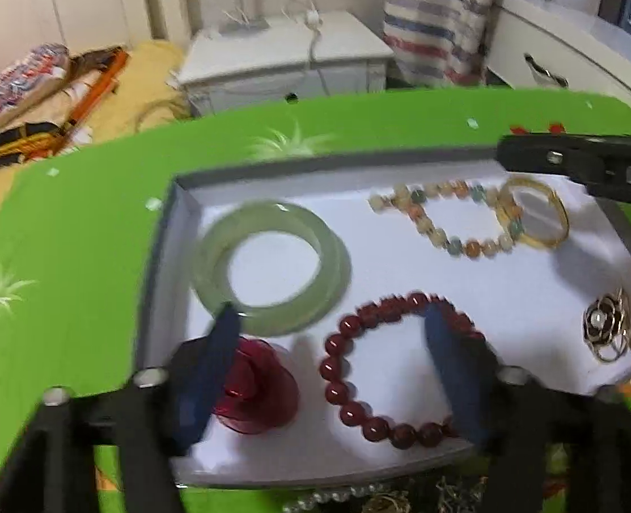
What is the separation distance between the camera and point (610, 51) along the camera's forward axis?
32.4 centimetres

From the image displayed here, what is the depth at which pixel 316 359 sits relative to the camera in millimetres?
162

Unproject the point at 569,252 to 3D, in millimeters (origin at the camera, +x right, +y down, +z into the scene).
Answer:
(167, 1, 187)

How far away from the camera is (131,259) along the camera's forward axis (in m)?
0.203

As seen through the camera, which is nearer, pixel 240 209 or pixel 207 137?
pixel 240 209

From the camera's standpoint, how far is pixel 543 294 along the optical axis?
17.3 cm

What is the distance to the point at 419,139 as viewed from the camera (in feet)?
0.858

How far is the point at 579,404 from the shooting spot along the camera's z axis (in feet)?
0.209

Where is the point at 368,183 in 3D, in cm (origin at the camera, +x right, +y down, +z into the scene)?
(3.4, -4.7, 22.0)

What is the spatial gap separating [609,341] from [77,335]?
298 mm

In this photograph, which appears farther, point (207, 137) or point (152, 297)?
point (207, 137)

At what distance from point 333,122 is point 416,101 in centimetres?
9.1

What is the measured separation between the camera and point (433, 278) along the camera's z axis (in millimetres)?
185

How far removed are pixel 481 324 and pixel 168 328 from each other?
16.0cm

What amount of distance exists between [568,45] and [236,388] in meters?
0.687

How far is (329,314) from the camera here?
0.579 ft
